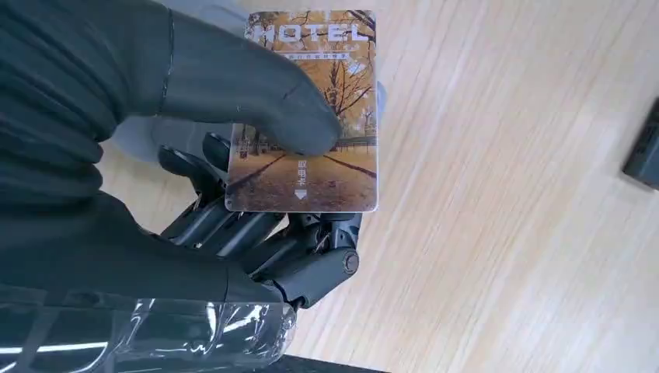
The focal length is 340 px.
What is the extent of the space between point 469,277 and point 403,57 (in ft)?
0.533

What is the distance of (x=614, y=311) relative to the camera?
0.295 m

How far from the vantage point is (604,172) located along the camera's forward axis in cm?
26.3

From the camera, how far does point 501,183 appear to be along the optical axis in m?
0.240

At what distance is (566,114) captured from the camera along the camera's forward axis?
0.243 m

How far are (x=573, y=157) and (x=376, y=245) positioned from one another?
169mm

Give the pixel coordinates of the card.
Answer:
[326, 92]

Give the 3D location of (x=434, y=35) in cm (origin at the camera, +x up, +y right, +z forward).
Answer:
(9.5, 6.4, 20.7)

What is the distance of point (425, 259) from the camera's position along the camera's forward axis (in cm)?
23.4

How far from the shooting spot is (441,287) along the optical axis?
24.2 centimetres

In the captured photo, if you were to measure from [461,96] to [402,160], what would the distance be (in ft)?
0.189

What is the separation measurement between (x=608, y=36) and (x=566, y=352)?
25.7 centimetres

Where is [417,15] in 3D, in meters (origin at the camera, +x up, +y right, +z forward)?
(0.105, 0.053, 0.203)

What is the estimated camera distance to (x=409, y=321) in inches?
9.43

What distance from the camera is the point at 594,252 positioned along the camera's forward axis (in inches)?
10.89
